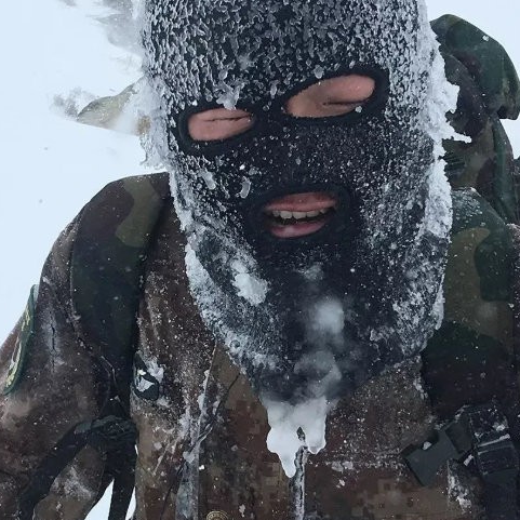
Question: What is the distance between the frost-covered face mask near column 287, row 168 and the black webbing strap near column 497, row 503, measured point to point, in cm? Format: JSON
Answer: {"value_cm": 31.2}

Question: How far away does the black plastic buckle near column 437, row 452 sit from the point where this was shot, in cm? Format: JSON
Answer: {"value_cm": 87.5}

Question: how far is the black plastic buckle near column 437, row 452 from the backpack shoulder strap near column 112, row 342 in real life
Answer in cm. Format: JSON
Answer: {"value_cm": 28.8}

